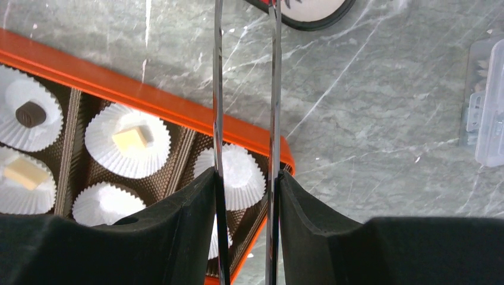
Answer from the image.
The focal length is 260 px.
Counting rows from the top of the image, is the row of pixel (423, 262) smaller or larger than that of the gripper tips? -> larger
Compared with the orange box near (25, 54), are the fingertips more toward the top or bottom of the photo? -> bottom
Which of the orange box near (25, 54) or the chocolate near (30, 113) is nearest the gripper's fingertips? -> orange box
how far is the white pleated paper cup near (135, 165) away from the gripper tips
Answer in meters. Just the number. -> 0.190
